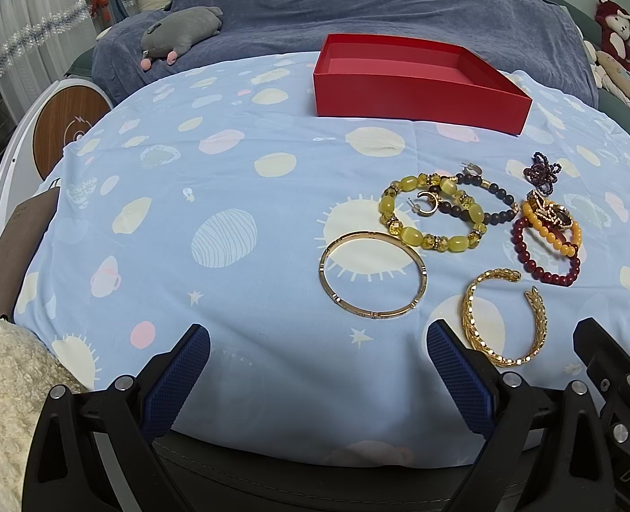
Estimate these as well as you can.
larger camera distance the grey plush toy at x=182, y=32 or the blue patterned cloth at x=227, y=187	the grey plush toy
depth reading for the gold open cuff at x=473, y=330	0.124 meters
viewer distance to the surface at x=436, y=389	0.114 meters
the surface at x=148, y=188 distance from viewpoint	0.222 meters
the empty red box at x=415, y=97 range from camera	0.226 meters
